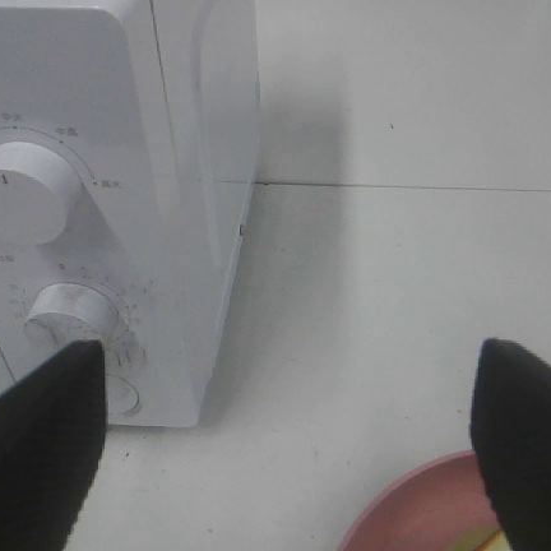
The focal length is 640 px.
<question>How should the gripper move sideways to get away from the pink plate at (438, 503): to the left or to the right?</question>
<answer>left</answer>
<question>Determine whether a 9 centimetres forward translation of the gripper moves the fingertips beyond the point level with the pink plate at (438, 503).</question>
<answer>no</answer>
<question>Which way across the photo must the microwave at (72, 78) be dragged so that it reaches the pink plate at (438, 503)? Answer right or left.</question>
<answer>right</answer>
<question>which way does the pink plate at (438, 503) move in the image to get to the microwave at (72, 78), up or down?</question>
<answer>up</answer>
